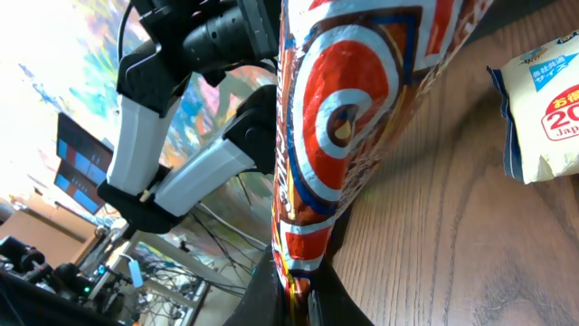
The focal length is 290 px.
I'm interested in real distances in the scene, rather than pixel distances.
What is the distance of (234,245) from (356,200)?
137.7 cm

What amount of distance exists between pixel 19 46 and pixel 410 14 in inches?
69.75

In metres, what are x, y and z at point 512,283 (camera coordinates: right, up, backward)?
(0.143, -0.077, -0.184)

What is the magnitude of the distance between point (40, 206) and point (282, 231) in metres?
3.48

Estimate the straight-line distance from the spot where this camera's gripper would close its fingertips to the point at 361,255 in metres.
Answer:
0.22

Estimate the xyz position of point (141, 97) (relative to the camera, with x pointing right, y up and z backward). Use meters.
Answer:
(-0.159, 0.071, -0.321)

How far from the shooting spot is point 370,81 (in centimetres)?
5.3

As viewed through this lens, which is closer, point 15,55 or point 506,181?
point 506,181

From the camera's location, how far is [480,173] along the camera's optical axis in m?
0.25

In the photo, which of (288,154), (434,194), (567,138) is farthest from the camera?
(434,194)

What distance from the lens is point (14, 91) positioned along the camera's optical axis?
1550 mm

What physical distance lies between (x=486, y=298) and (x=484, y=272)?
18 millimetres

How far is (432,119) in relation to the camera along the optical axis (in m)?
0.34

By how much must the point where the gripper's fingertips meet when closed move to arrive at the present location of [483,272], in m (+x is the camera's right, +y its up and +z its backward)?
(0.136, -0.041, -0.105)

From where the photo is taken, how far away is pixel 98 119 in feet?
4.92

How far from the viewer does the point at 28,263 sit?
0.92 metres

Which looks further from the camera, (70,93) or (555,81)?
(70,93)

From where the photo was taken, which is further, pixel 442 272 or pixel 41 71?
pixel 41 71

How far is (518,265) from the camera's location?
18.7 cm

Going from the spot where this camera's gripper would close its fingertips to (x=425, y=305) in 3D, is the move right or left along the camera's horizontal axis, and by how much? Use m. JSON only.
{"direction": "right", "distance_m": 0.103}

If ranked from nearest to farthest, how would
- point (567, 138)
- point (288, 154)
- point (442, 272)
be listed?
point (288, 154)
point (567, 138)
point (442, 272)

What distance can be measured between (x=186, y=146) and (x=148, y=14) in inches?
48.17

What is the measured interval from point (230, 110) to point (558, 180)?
1091mm

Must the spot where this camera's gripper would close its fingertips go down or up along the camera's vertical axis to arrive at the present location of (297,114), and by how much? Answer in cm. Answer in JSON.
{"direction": "up", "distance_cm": 4.4}

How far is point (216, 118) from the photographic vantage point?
1.24 meters

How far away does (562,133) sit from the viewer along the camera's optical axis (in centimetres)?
17.1

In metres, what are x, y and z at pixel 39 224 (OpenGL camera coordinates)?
(-2.329, -0.588, -2.735)
